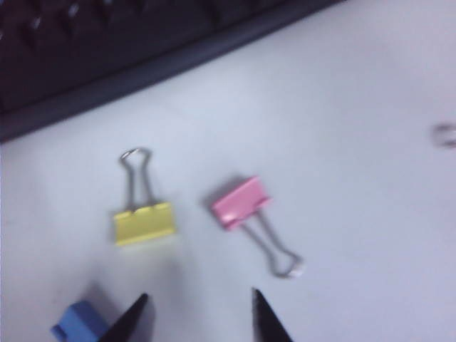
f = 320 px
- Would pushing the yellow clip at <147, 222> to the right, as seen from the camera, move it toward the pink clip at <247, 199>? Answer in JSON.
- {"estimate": "yes"}
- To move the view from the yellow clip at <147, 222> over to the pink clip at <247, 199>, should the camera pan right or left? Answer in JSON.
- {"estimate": "right"}
